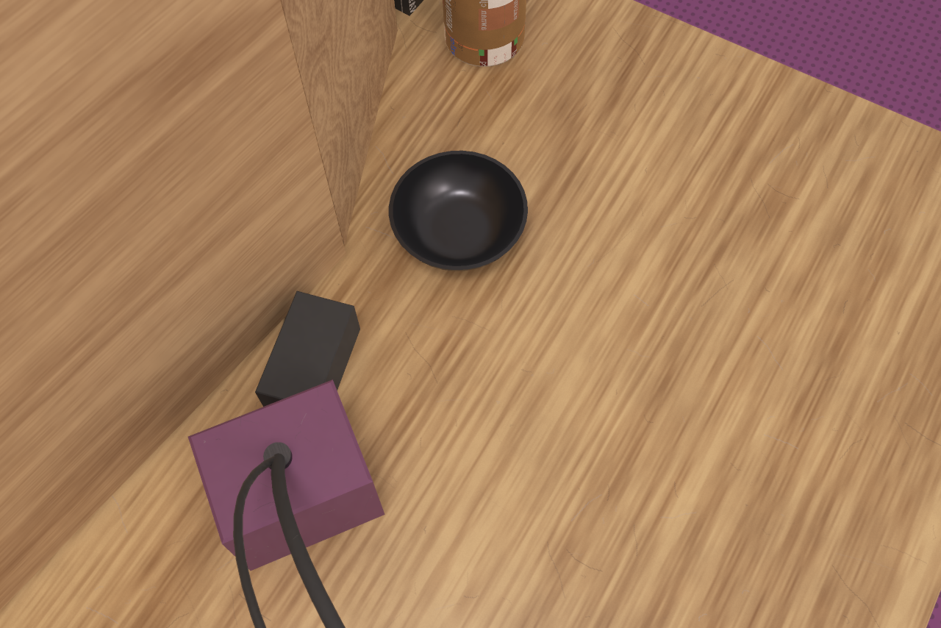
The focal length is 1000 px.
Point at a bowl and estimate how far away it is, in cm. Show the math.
Position in the image: (458, 210)
Edge pixels: (389, 211), (527, 211)
Span in pixels = 527 - 389 = 138 px
Physical span ~ 10.0 cm
Depth = focal length * physical span / span in pixels = 1000 * 10.0 / 138 = 72.5 cm
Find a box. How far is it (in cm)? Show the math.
Position in the image: (309, 348)
Edge pixels: (276, 342), (344, 371)
Span in pixels = sqrt((344 - 276)**2 + (371 - 342)**2) = 74 px
Physical span ~ 5.1 cm
Depth = focal length * physical span / span in pixels = 1000 * 5.1 / 74 = 68.9 cm
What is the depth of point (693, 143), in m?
0.781
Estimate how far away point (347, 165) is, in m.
0.718
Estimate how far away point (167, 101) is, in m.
0.478
